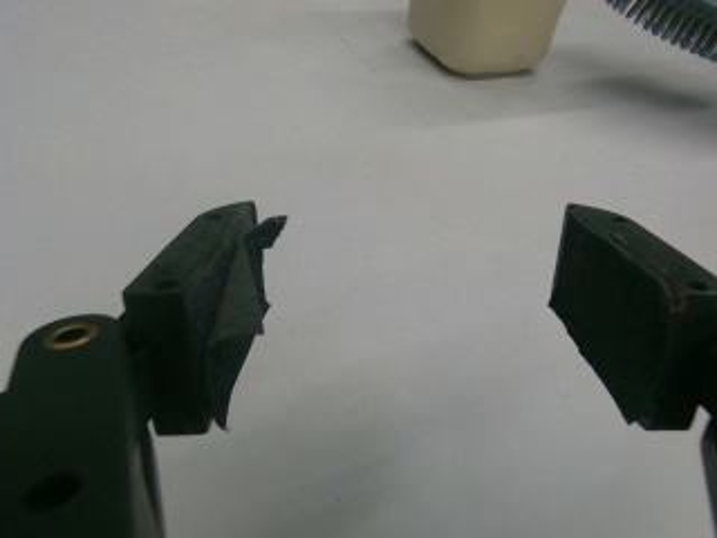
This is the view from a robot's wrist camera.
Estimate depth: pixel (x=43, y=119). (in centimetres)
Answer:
23.4
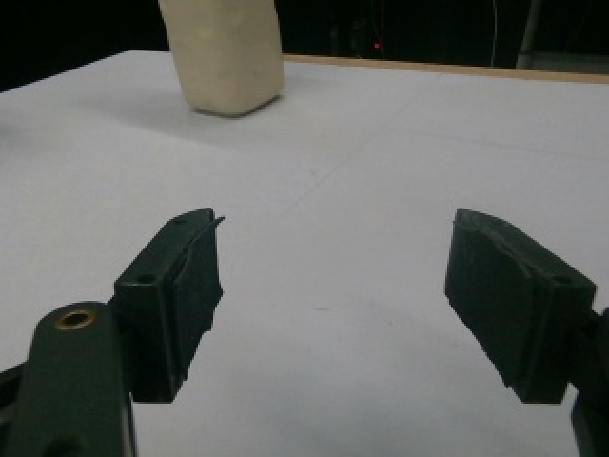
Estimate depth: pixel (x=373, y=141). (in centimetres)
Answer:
30.7
